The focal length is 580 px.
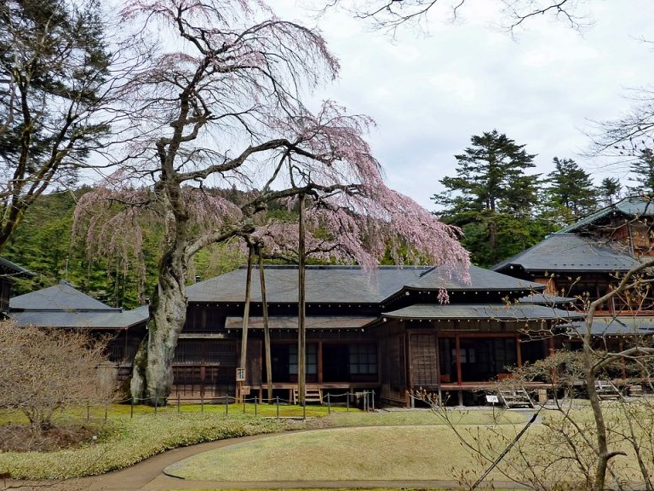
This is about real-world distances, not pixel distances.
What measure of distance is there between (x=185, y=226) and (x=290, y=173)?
4.10m

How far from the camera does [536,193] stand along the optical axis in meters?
44.9

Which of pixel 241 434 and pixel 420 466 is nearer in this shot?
pixel 420 466

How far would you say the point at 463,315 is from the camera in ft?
67.3

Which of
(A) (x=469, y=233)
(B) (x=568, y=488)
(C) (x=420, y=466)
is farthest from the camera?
(A) (x=469, y=233)

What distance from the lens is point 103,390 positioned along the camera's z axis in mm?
14595

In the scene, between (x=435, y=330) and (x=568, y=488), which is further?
(x=435, y=330)

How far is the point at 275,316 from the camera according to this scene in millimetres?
25477

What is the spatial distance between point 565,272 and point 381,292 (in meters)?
9.17

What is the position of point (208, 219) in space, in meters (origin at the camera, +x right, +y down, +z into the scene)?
(-4.35, -0.95, 21.14)

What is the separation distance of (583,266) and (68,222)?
107 feet

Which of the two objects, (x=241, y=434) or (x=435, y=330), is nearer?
(x=241, y=434)

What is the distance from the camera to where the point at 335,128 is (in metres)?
19.5

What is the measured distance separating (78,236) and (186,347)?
22.3ft

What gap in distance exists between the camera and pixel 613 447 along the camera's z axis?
10.9 meters

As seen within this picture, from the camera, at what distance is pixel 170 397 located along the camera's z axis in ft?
78.6

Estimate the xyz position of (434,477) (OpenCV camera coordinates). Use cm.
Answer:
(183, 396, 1008)

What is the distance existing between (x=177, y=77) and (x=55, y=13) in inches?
216

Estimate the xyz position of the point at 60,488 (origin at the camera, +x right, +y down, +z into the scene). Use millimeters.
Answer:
(-4132, 3762, 8859)

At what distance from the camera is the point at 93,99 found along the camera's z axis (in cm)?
1414

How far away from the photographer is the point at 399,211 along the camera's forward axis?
2015 centimetres

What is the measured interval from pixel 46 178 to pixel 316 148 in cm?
907

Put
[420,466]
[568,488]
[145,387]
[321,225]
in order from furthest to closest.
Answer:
[321,225], [145,387], [420,466], [568,488]
